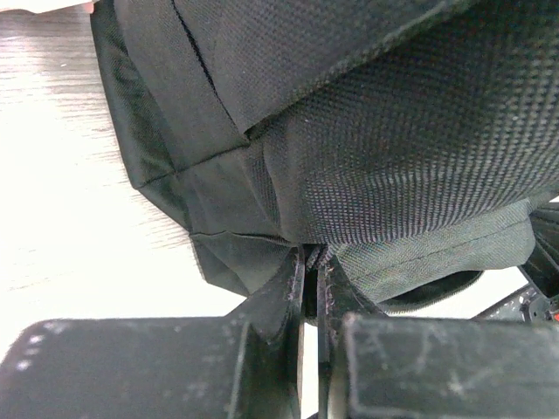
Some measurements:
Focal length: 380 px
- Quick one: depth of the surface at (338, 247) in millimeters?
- 125 millimeters
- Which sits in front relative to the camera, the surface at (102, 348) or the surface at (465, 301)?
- the surface at (102, 348)
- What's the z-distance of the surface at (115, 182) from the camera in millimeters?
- 260 millimeters
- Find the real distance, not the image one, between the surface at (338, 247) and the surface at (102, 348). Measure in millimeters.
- 98 millimeters
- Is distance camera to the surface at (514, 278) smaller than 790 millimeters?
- yes
